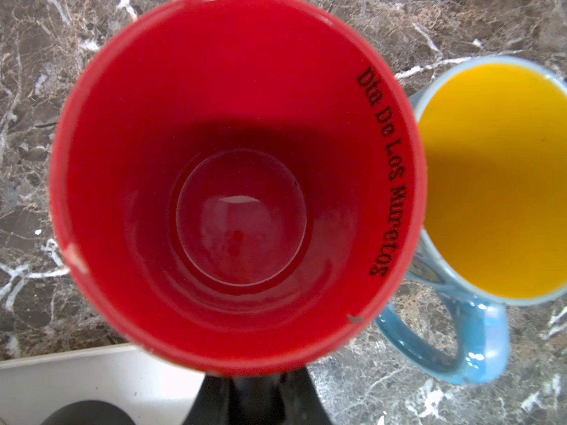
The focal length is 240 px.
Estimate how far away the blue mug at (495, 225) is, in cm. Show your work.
True size ≈ 12.0 cm
Edges: (471, 383), (522, 59)
Size in the image = √((522 − 471)² + (383 − 59)²) = 328 px
Depth = focal length × true size ÷ size in the image = 240 × 12.0 ÷ 328 = 8.8 cm
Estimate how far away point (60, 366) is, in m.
0.168
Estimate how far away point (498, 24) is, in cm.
22.6
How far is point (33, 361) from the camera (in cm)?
16.0
